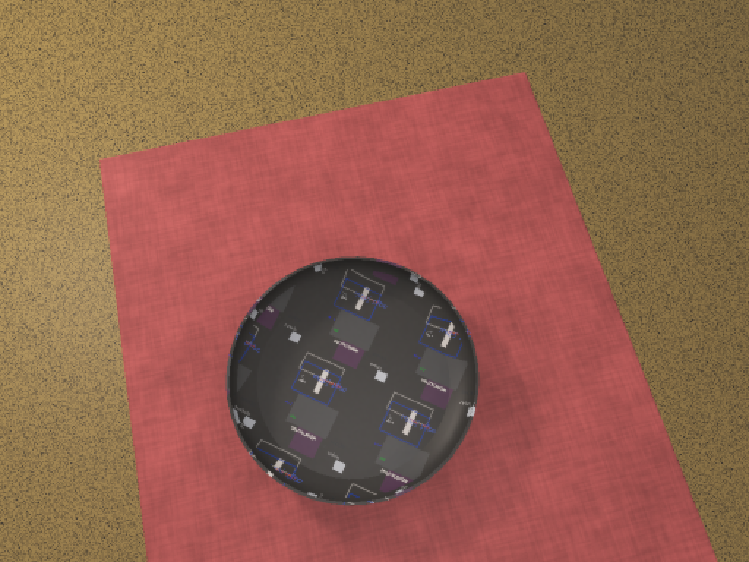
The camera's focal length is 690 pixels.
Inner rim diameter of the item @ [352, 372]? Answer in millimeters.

271

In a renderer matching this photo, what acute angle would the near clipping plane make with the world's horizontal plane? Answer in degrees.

21

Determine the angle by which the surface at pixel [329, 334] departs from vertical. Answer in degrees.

90

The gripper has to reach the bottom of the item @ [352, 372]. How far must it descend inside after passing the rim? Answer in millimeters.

31

